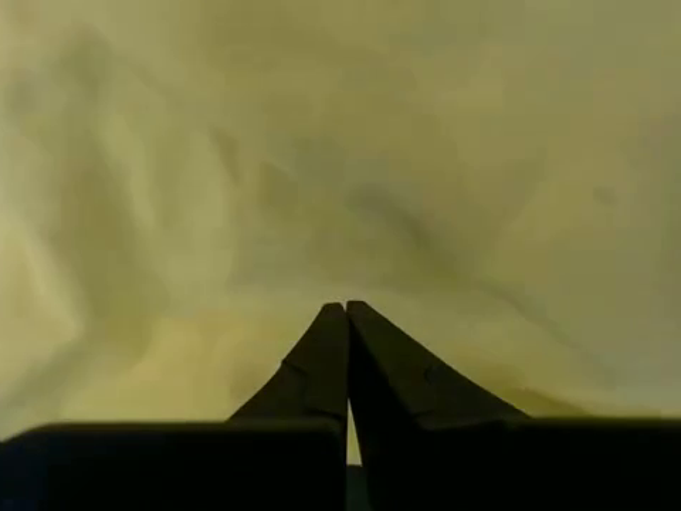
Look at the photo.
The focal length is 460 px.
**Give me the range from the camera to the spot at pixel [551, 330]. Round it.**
5 inches

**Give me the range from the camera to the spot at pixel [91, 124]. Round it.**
4 inches

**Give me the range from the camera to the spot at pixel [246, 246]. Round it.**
5 inches

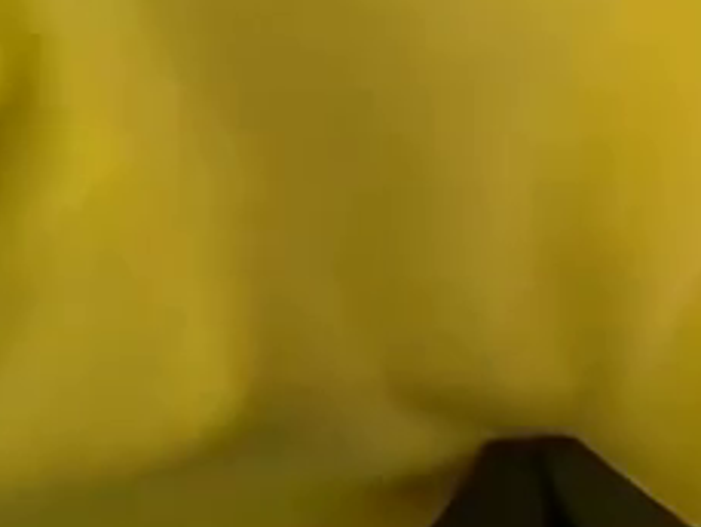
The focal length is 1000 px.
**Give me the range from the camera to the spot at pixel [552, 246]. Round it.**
4 inches

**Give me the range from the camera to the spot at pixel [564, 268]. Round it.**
4 inches

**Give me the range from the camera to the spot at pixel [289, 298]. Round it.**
4 inches

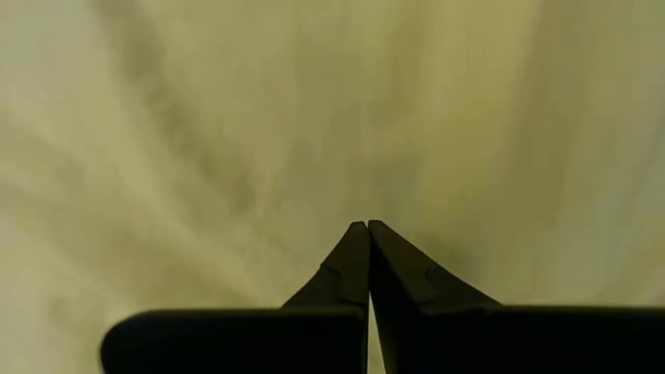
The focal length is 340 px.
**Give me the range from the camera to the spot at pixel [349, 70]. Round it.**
4 inches

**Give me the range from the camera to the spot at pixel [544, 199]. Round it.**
4 inches

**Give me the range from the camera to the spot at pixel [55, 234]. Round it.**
5 inches

